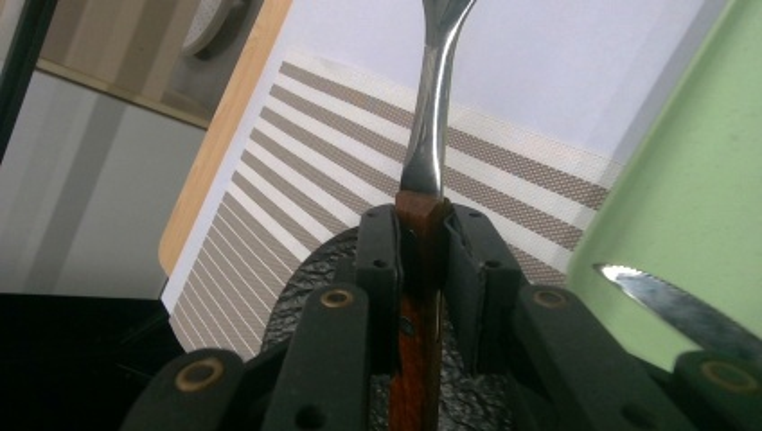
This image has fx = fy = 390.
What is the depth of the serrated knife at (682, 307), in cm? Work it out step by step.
Actual size ≈ 1.4 cm
Edges: (671, 324), (691, 294)
Apparent size = sqrt((691 - 671)^2 + (324 - 294)^2) = 36 px
Distance = focal length * actual size / apparent size = 390 * 1.4 / 36 = 15.2 cm
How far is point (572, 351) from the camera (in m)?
0.058
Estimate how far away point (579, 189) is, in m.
0.192
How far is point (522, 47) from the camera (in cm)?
22.4
